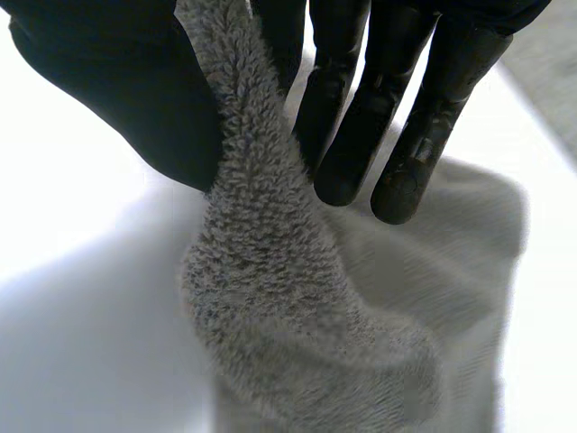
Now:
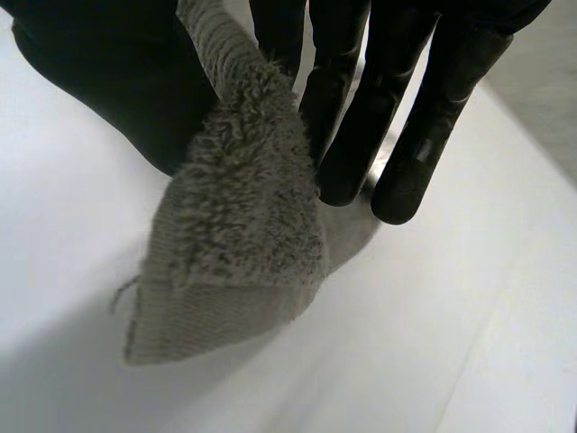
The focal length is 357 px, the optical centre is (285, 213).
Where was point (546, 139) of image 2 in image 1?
out of view
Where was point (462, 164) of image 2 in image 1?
[536, 273]
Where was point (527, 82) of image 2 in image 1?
out of view
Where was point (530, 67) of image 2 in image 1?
out of view
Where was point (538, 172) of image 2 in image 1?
out of view
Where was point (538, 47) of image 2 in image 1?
out of view
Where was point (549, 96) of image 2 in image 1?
out of view
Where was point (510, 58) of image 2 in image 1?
out of view
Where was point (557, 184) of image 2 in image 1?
out of view
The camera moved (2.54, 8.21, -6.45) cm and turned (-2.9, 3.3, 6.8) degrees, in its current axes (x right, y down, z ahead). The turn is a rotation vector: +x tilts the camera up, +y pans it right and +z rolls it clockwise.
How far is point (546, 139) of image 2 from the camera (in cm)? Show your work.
Match in image 1: out of view, so can't triangulate
Depth ≈ 60.8 cm
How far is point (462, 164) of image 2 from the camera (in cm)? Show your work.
Match in image 1: (536, 273)
Lens distortion: small
Without the rotation = (536, 273) rotated by (2.9, -3.3, -6.8) degrees = (509, 225)
Shift in y = 225 − 164 = 61 px
Pixels from centre = 225 − 213 = 12 px
Depth = (focal length × move down − pixels from centre × move ahead) / shift = (357 × 8.21 − 12 × (-6.45)) / 61 = (2930.97 − (-77.4)) / 61 = 3008.37 / 61 = 49.3 cm
